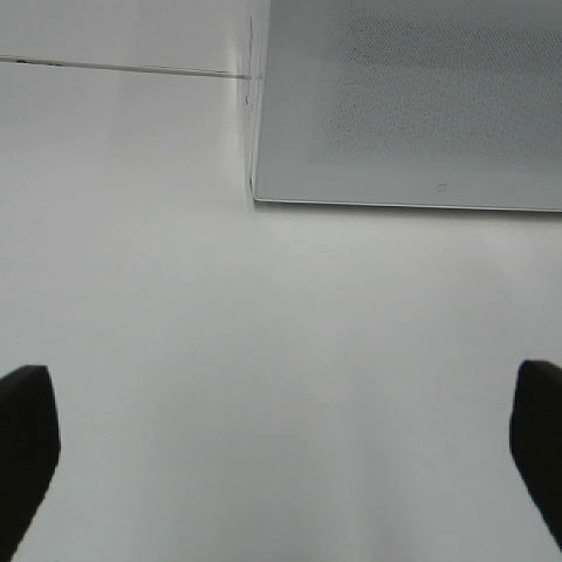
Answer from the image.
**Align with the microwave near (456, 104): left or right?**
Right

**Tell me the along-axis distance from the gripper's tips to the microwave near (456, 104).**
Roughly 36.7 centimeters

